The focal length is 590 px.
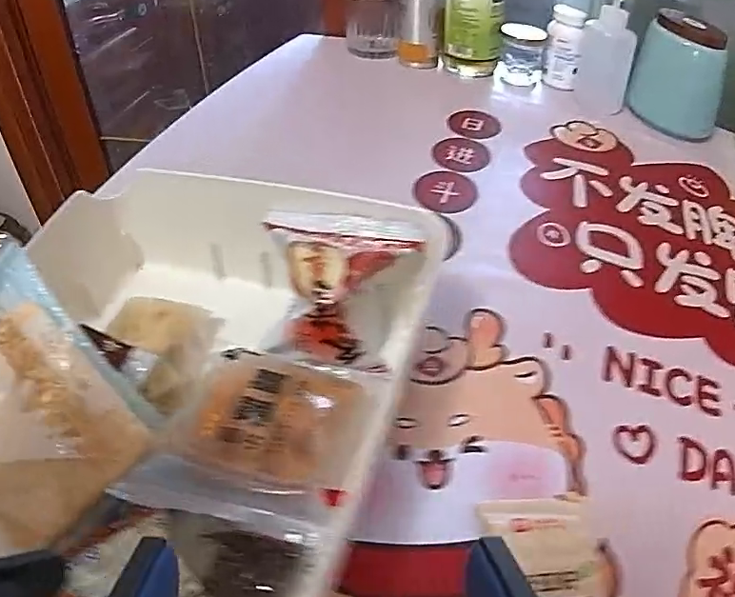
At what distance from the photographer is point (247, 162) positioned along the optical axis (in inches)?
20.80

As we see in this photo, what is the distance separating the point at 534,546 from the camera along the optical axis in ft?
0.861

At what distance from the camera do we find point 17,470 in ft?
0.747

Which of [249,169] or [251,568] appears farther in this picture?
[249,169]

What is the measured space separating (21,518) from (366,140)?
1.462 ft

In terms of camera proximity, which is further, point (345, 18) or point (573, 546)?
point (345, 18)

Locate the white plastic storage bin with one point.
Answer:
(395, 368)

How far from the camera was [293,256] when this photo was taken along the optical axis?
1.072ft

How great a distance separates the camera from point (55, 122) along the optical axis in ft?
3.651

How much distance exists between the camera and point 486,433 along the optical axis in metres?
0.325

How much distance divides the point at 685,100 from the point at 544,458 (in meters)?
0.483

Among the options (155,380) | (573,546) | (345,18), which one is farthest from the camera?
(345,18)

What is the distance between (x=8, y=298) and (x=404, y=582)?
0.821 ft

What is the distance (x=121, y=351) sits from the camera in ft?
1.004

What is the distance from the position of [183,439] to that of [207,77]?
2.793ft

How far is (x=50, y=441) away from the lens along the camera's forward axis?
24.1cm

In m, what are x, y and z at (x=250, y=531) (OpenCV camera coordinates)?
(-0.056, 0.112, 0.261)

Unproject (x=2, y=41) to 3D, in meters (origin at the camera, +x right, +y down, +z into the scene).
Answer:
(-0.706, -0.555, 0.925)

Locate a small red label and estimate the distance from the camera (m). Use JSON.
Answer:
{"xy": [521, 525], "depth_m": 0.273}
